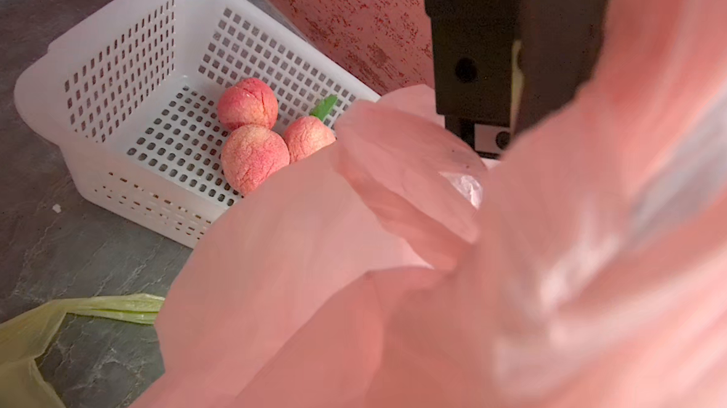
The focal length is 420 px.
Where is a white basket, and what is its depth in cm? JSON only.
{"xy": [124, 87], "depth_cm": 37.0}
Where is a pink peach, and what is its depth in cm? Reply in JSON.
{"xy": [255, 153], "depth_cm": 40.3}
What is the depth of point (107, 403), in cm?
28.4
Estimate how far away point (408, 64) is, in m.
0.735
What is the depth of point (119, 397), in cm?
29.0
